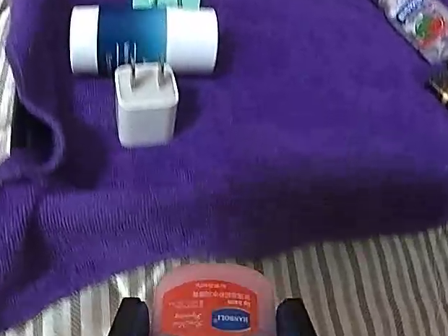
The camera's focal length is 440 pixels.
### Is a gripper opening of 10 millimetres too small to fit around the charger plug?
yes

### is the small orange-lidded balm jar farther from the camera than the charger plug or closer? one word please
closer

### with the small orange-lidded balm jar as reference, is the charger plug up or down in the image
up

